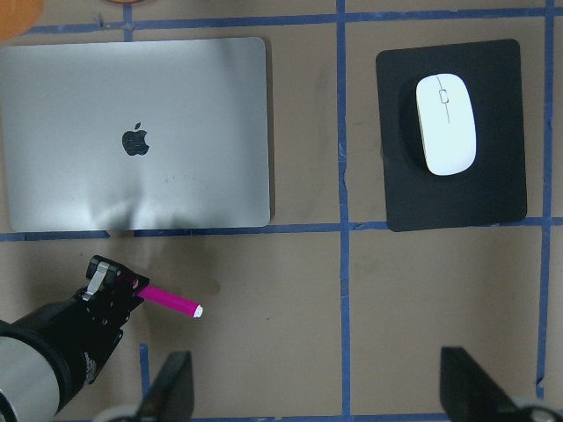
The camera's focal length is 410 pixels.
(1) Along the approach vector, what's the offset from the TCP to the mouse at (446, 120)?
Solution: Approximately 0.303 metres
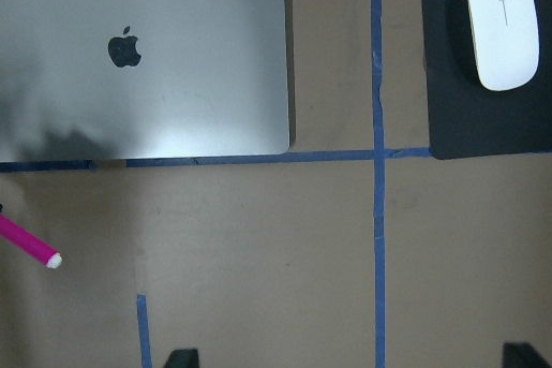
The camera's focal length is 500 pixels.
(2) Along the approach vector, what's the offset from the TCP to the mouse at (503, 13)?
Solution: Approximately 0.308 metres
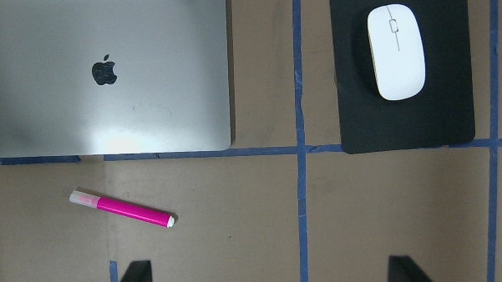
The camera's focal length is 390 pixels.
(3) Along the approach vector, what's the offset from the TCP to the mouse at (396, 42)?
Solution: Approximately 0.305 metres
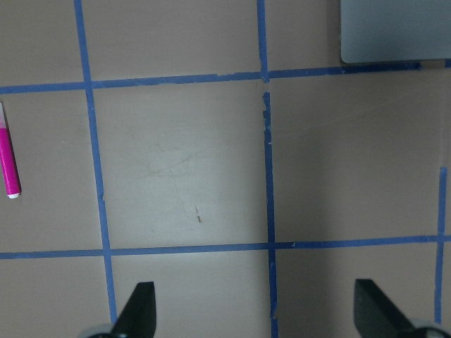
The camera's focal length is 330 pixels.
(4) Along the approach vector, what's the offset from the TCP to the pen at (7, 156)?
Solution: Approximately 0.298 metres
